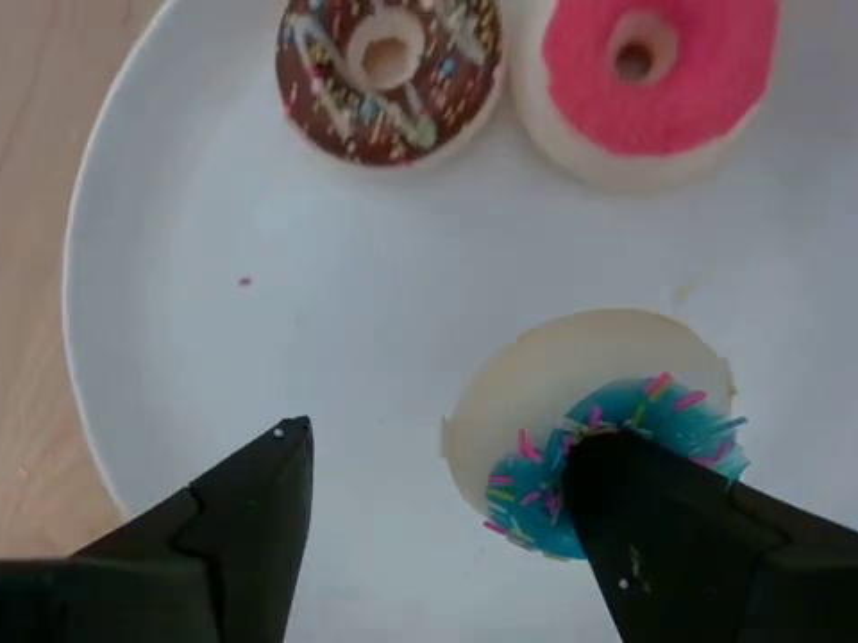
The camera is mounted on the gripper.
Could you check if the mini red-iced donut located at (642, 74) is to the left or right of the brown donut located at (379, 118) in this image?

right

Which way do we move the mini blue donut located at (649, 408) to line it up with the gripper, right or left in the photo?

left

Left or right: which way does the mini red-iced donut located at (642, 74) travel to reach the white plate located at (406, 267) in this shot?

left

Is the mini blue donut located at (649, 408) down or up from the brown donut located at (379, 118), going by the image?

down

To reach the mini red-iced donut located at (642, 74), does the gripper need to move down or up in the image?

up

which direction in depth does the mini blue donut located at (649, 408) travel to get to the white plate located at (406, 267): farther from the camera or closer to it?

farther

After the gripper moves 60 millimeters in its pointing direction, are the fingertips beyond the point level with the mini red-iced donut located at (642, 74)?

yes

